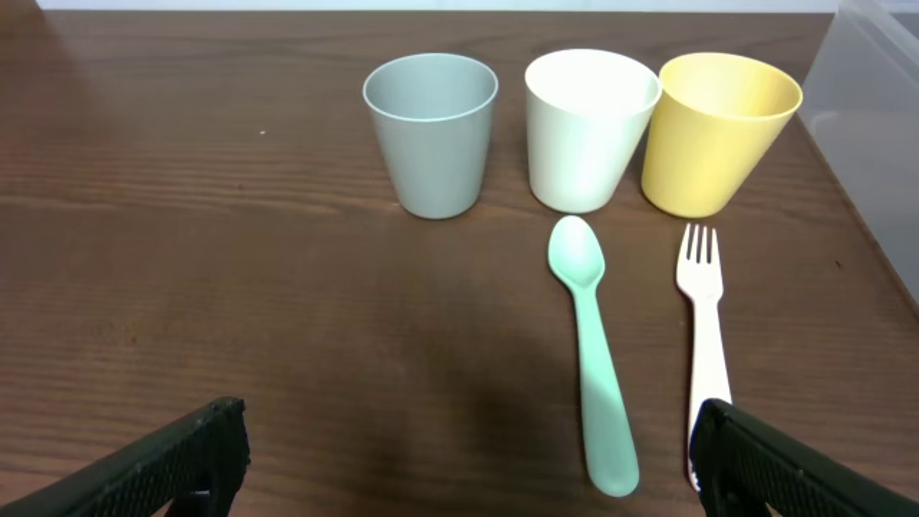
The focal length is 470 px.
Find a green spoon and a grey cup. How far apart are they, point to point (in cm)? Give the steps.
Green spoon: pixel (596, 358), depth ≈ 23.4 cm
Grey cup: pixel (430, 132), depth ≈ 24.8 cm
Gap across the image ≈ 14.4 cm
Depth gap = 24.8 - 23.4 = 1.4 cm
Distance = √(gap across the image² + depth gap²) = √(14.4² + 1.4²) = 14.5 cm
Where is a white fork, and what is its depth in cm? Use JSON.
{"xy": [702, 338], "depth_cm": 24.4}
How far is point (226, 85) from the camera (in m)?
0.439
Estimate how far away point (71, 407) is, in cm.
22.9
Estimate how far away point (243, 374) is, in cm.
24.0
